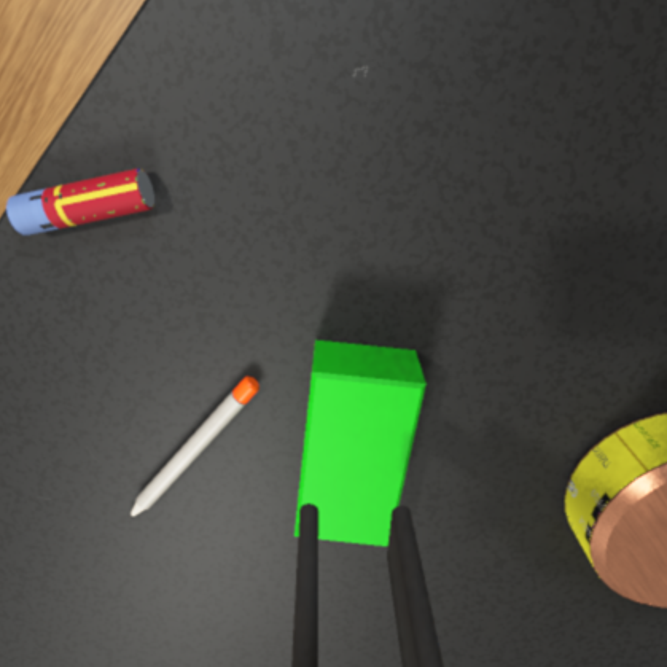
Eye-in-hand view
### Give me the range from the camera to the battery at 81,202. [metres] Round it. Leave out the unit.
0.18

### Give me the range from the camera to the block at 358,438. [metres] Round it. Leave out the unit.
0.20

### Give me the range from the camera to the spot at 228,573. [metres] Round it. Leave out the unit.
0.27

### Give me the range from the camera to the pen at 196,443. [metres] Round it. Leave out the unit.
0.23

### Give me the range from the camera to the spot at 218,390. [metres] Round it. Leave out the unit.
0.22

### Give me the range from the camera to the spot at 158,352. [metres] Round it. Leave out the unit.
0.22

